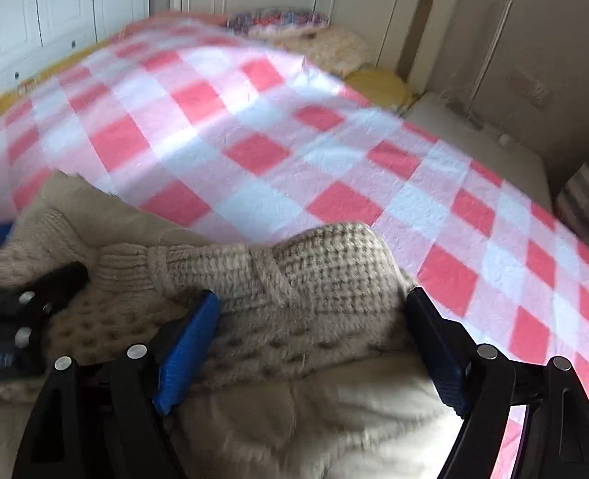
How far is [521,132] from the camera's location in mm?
764

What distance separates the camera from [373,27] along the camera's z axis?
0.84 metres

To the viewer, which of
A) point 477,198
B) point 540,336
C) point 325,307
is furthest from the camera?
point 477,198

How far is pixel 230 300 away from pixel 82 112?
0.33 meters

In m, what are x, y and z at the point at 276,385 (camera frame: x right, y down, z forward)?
(-0.008, 0.057, 0.102)

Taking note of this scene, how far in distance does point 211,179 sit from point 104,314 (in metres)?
0.18

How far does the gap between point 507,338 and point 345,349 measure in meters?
0.21

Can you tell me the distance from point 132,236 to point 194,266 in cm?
5.4

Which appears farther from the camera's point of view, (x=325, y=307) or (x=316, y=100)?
(x=316, y=100)

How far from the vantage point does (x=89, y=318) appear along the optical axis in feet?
0.39

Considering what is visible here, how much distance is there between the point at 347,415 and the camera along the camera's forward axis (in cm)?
8.7

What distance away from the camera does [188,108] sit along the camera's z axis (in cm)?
31.6

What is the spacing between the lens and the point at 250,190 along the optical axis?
10.75 inches

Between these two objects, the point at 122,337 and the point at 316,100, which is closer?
the point at 122,337

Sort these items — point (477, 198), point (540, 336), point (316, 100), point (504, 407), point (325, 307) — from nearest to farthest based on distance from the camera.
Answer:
1. point (504, 407)
2. point (325, 307)
3. point (540, 336)
4. point (477, 198)
5. point (316, 100)

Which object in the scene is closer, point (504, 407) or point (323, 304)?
point (504, 407)

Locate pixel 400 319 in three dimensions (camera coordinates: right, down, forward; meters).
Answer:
(0.042, 0.033, 0.107)

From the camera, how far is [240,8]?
1.07 metres

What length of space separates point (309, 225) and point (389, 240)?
2.99 inches

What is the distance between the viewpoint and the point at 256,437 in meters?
0.09

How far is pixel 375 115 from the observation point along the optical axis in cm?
39.0

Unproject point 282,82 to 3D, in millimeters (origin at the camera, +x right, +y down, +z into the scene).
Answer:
(-21, -241, 395)

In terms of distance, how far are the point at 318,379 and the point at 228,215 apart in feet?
0.60
